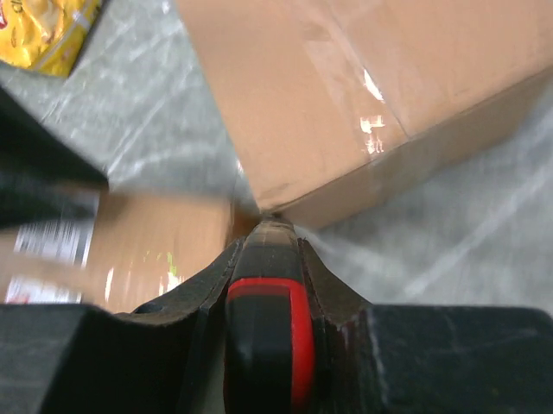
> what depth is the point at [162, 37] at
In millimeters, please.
Around 368 mm
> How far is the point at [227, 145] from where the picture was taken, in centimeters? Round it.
Around 31 cm
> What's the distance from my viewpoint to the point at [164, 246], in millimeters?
Around 204 mm
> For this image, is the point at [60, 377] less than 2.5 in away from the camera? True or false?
True
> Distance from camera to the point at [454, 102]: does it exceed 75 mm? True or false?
True
